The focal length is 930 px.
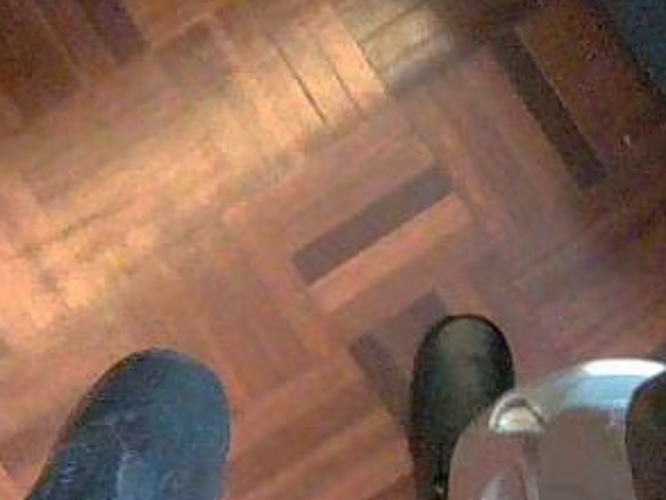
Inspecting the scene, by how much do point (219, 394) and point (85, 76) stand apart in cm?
61.0

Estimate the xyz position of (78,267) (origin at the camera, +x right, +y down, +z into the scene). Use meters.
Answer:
(-0.181, 0.013, 0.658)

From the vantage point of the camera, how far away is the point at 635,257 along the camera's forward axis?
64.7cm

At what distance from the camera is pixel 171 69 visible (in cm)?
66.8

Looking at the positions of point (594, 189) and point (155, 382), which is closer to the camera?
point (155, 382)

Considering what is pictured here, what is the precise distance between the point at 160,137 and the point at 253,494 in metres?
0.261

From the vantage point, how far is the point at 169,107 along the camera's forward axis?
0.666 m

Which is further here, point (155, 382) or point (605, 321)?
point (605, 321)

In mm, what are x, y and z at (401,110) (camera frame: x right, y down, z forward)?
(47, -97, 661)

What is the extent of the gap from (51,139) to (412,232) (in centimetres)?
26.4

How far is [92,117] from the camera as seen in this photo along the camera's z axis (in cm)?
66.7

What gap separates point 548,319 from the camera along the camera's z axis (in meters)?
0.646

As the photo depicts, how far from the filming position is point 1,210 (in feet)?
2.179

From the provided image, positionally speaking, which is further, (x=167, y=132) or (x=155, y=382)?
(x=167, y=132)

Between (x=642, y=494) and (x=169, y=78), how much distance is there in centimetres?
60.4

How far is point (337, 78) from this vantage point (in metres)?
0.665

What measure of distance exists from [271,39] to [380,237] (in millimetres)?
159

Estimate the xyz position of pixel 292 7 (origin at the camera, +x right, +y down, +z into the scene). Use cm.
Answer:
(-2.9, -16.9, 66.9)

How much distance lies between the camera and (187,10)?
0.672 metres

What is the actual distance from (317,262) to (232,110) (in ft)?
0.402

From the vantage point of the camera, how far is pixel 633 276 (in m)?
0.646
